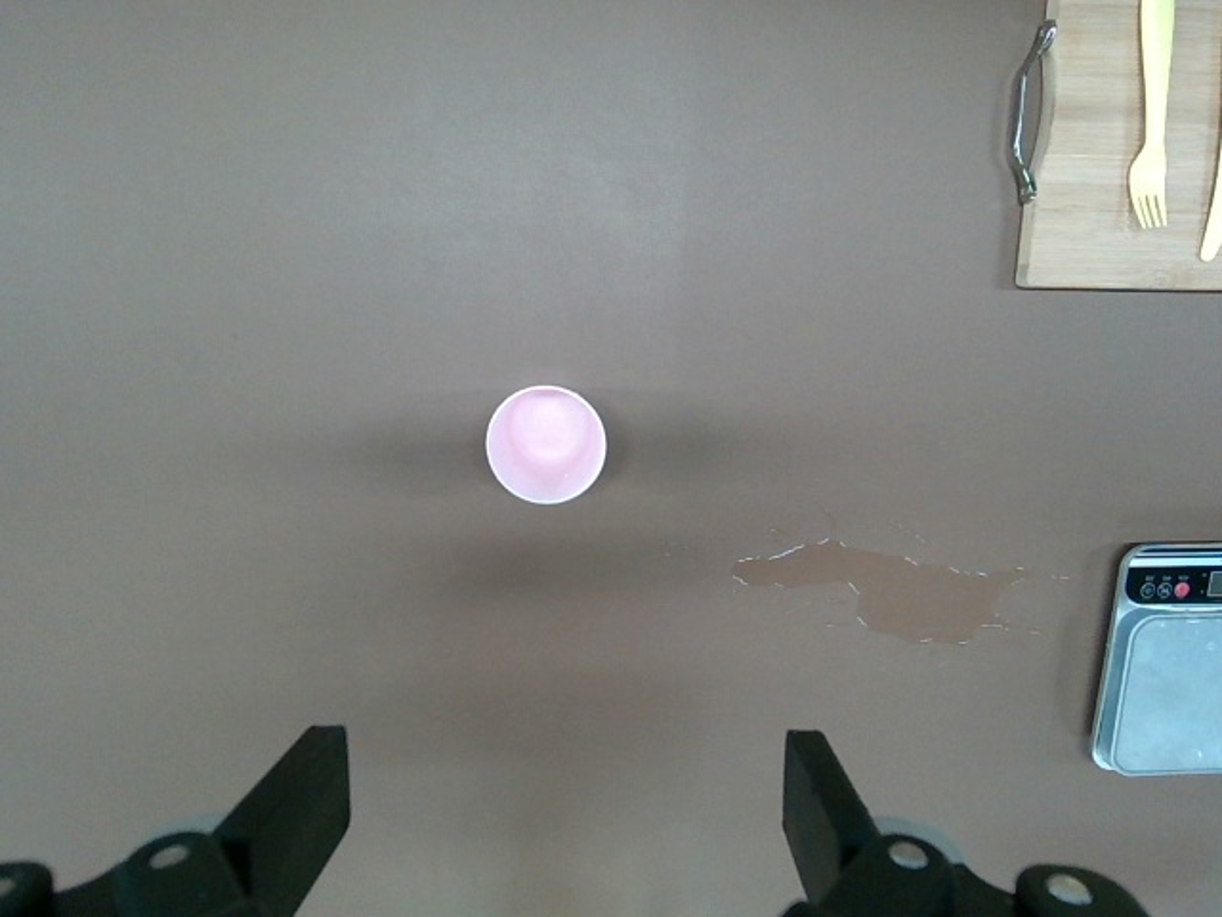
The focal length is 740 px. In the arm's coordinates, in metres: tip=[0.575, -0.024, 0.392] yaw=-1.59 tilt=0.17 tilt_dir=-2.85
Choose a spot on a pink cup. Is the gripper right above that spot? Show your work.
Pink cup: pixel (545, 444)
Where the gripper would land: (573, 418)
Gap right in the picture ≈ -0.022 m
Gap up in the picture ≈ -0.019 m
Picture right, in the arm's axes = (cos(yaw), sin(yaw)) = (cos(-1.59), sin(-1.59)) = (-0.019, -1.000)
Picture up, in the arm's axes = (-sin(yaw), cos(yaw)) = (1.000, -0.019)
Move = gap right · picture right + gap up · picture up = -0.022 · (-0.019, -1.000) + (-0.019) · (1.000, -0.019) = (-0.019, 0.022) m
Target = tip + move = (0.575, -0.024) + (-0.019, 0.022) = (0.556, -0.002) m
Length of the move = √((-0.019)² + 0.022²) = 0.029 m
Lined up (within 0.02 m)? 0.029 ≥ 0.02, so no
